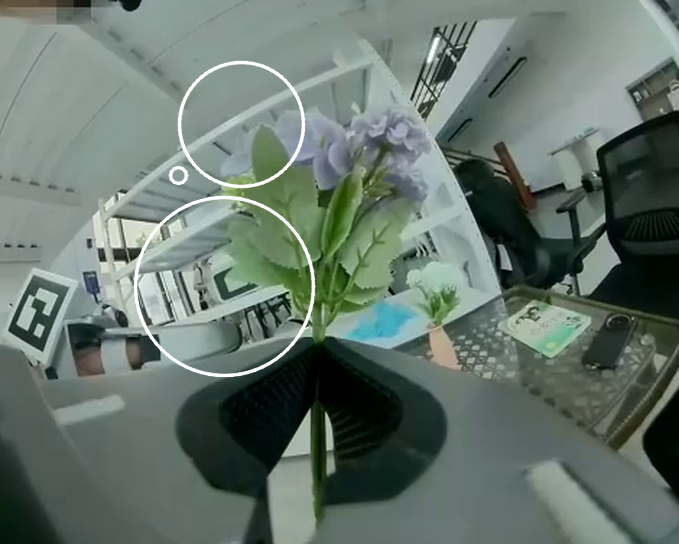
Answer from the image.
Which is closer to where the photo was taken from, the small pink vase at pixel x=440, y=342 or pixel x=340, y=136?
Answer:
pixel x=340, y=136
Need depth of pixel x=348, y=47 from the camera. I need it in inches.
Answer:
around 46.9 inches
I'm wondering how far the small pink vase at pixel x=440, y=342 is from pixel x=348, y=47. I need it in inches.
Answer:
around 81.1 inches
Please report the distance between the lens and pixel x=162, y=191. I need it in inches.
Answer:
around 43.9 inches
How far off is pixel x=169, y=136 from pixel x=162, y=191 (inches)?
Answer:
around 37.7 inches
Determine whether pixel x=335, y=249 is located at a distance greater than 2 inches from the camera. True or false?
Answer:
true
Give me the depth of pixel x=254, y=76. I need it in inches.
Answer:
around 53.0 inches
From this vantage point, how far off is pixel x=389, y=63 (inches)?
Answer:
around 118.4 inches
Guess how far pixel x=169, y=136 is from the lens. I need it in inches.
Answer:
around 58.3 inches
